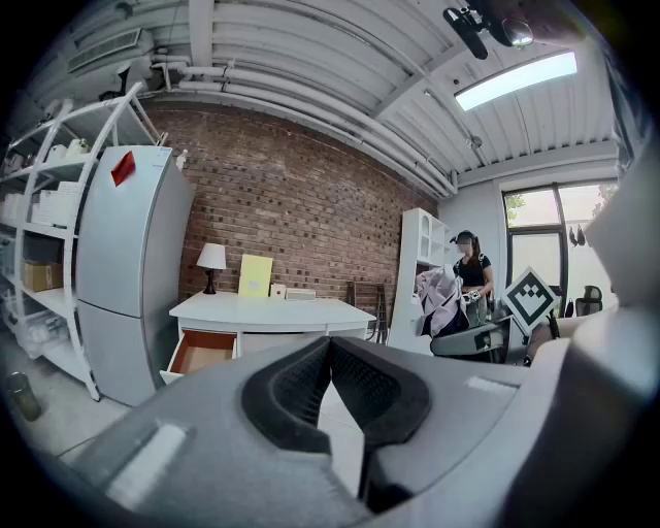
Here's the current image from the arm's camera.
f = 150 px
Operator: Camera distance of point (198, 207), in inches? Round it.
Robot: About 39 inches
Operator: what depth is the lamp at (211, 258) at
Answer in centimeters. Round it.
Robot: About 92 centimeters
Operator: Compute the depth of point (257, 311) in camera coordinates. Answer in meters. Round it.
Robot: About 0.83 meters
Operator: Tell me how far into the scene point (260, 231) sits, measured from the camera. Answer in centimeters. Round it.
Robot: About 123 centimeters
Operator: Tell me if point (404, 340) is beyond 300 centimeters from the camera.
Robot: Nope
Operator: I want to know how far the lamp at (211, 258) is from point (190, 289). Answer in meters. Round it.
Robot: About 0.39 meters
